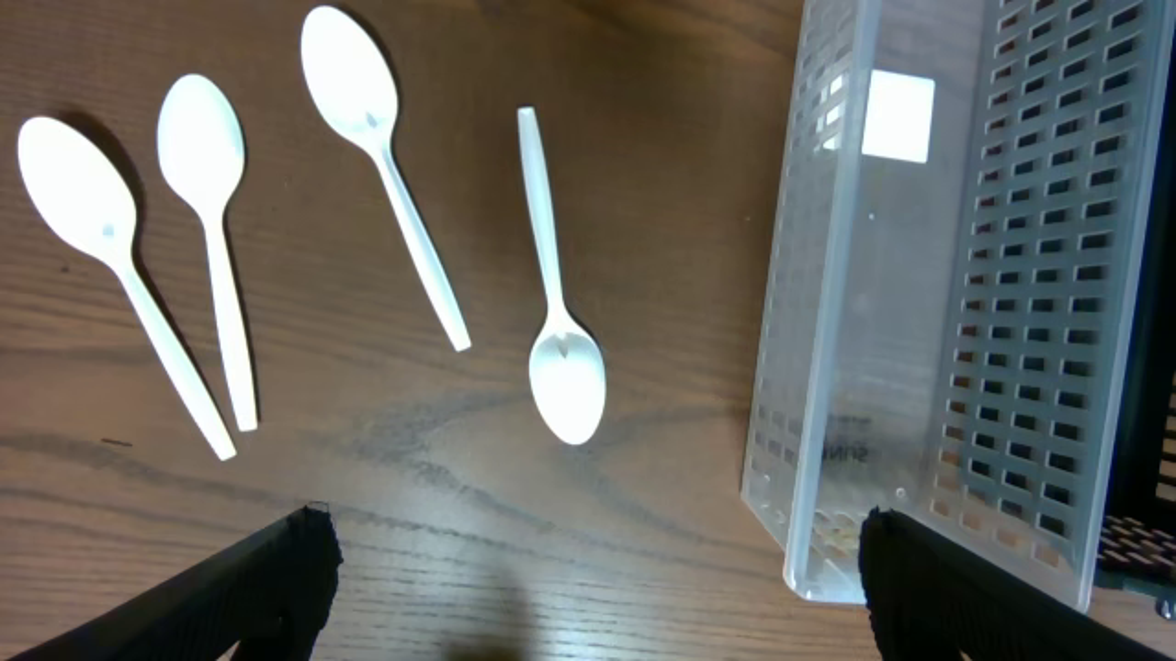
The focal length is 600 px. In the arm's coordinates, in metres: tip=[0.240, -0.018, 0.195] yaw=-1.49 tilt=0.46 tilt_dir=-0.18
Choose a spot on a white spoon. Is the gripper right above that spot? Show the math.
White spoon: at (565, 351)
Where the gripper would land: (536, 394)
Offset right in the picture ~ 0.014 m
Offset up in the picture ~ 0.021 m
Picture right, in the arm's axes = (cos(yaw), sin(yaw)) = (cos(-1.49), sin(-1.49)) = (0.081, -0.997)
Picture up, in the arm's axes = (-sin(yaw), cos(yaw)) = (0.997, 0.081)
Move = offset right * picture right + offset up * picture up = 0.014 * (0.081, -0.997) + 0.021 * (0.997, 0.081) = (0.022, -0.012) m
Target = tip + move = (0.240, -0.018) + (0.022, -0.012) = (0.262, -0.030) m
Distance to move = sqrt(0.022**2 + (-0.012)**2) = 0.025 m
Lined up (within 0.02 m)? 0.025 >= 0.02, so no
